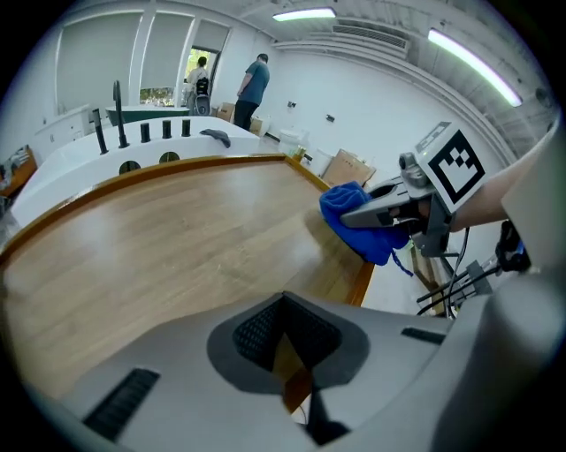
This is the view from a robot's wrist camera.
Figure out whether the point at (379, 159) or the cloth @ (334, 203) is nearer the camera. the cloth @ (334, 203)
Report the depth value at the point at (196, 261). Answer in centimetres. 11.2 cm
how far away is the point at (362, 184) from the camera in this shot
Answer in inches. 74.8 in
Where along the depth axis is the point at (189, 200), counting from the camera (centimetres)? 14.8 cm
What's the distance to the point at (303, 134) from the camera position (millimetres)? 2712 mm
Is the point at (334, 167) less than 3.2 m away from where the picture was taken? yes
